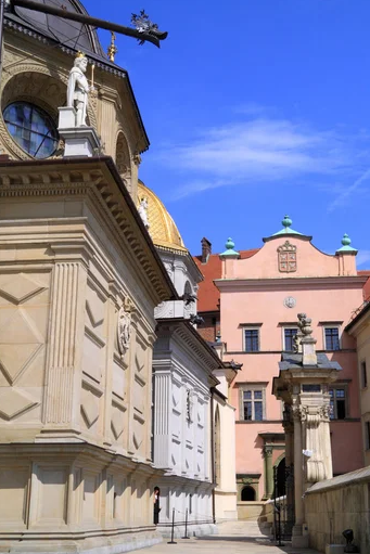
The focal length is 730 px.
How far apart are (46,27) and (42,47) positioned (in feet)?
3.90

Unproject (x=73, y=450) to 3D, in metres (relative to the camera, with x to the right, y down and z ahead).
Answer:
(-2.22, 3.45, 14.54)

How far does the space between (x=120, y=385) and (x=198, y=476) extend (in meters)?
17.7

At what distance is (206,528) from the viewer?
1382 inches

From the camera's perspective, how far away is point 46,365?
608 inches

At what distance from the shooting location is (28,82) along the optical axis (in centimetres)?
2185

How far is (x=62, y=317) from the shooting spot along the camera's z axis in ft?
51.8

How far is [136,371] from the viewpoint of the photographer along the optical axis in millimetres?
23175

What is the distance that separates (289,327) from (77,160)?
3625 centimetres

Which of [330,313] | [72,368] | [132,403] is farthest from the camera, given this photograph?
[330,313]

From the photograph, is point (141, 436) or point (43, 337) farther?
point (141, 436)

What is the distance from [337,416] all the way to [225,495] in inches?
356

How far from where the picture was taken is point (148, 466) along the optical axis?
22.7 meters

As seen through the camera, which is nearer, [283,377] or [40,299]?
[40,299]

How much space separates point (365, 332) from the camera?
1801 inches

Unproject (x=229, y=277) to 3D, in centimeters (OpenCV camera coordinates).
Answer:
(314, 0, 5168)

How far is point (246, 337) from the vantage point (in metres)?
51.0

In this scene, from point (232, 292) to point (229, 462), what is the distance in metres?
12.0

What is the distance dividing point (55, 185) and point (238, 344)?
35.4 meters

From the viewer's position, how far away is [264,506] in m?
42.0

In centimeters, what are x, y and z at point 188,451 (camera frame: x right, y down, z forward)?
(16, 836, 3495)

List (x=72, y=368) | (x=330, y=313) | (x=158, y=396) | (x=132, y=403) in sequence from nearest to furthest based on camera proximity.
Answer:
1. (x=72, y=368)
2. (x=132, y=403)
3. (x=158, y=396)
4. (x=330, y=313)

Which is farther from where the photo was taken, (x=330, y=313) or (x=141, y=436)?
(x=330, y=313)
